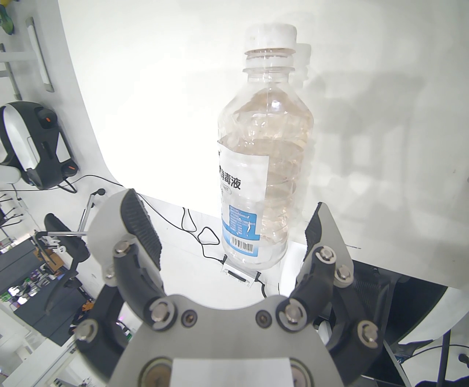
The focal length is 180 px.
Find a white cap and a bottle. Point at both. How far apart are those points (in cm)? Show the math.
White cap: at (269, 35), depth ≈ 8.0 cm
Bottle: at (264, 126), depth ≈ 9.7 cm
Difference in the image plane ≈ 3.8 cm
Depth difference = 9.7 − 8.0 = 1.7 cm
Distance = √(difference in the image plane² + depth difference²) = √(3.8² + 1.7²) = 4.2 cm
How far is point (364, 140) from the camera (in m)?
0.130
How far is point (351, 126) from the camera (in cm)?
12.9
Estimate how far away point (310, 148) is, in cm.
14.8
